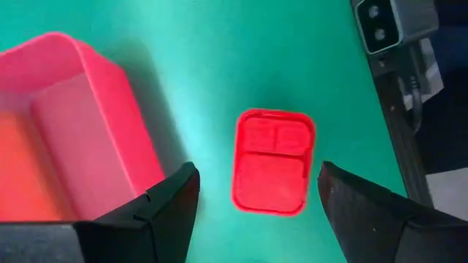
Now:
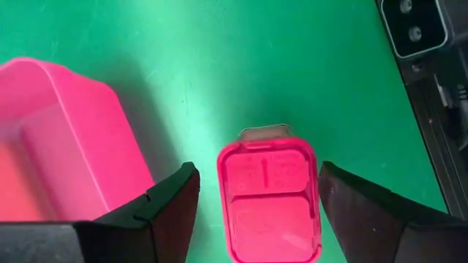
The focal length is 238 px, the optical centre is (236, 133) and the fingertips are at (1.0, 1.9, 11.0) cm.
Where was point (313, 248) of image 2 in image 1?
[299, 202]
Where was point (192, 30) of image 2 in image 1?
[195, 20]
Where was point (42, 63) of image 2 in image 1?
[73, 39]
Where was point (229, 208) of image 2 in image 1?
[239, 161]
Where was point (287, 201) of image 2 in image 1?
[287, 161]
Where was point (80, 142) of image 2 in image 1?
[105, 115]
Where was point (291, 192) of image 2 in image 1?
[292, 155]
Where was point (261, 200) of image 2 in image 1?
[267, 157]
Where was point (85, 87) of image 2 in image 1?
[104, 65]
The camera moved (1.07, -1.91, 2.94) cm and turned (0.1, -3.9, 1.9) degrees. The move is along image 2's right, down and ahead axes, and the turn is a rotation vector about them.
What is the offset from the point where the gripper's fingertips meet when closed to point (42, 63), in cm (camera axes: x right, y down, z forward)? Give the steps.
In image 1: (73, 39)
Lens distortion: small
Corrected for the turn = (73, 39) rotated by (-0.1, 3.9, -1.9) degrees = (93, 48)
Parallax in x = 93 - 42 = 51 px
Pixels from centre = 93 - 236 = -143 px
Depth = (focal length · move right - pixels from centre · move ahead) / parallax = (238 · 1.07 - (-143) · 2.94) / 51 = (254.66 - (-420.42)) / 51 = 675.08 / 51 = 13.2 cm
Right of the camera = (x - centre x) · depth / focal length = (42 - 236) · 13.2 / 238 = -10.8 cm
Down from the camera = (y - centre y) · depth / focal length = (63 - 133) · 13.2 / 238 = -3.9 cm
From the fingertips = (right, down, depth) - fingertips = (-10.8, -3.9, 13.2) - (1.0, 1.9, 11.0) = (-11.8, -5.8, 2.2) cm
Between the fingers? no
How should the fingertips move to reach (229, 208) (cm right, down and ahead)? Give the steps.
In image 1: (239, 161)
Lens distortion: small
Corrected for the turn = (239, 161) rotated by (-0.1, 3.9, -1.9) degrees = (256, 161)
Parallax in y = 161 - 208 = -47 px
Pixels from centre = 161 - 133 = 28 px
Depth = (focal length · move down - pixels from centre · move ahead) / parallax = (238 · (-1.91) - 28 · 2.94) / (-47) = (-454.58 - 82.32) / (-47) = -536.9 / (-47) = 11.4 cm
Right of the camera = (x - centre x) · depth / focal length = (229 - 236) · 11.4 / 238 = -0.3 cm
Down from the camera = (y - centre y) · depth / focal length = (208 - 133) · 11.4 / 238 = 3.6 cm
From the fingertips = (right, down, depth) - fingertips = (-0.3, 3.6, 11.4) - (1.0, 1.9, 11.0) = (-1.3, 1.7, 0.4) cm
Between the fingers? maybe
